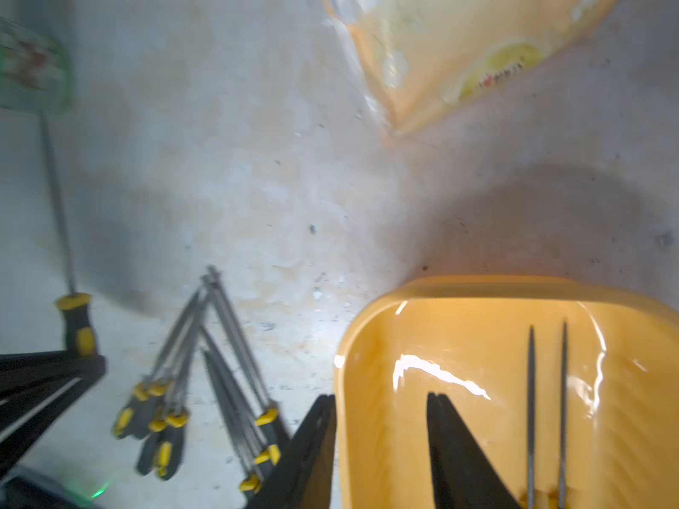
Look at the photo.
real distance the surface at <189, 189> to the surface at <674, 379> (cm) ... 32.4
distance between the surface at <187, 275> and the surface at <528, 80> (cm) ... 28.5
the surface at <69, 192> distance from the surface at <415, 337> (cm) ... 34.0
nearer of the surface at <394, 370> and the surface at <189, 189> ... surface at <394, 370>
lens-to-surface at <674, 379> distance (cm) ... 11.5
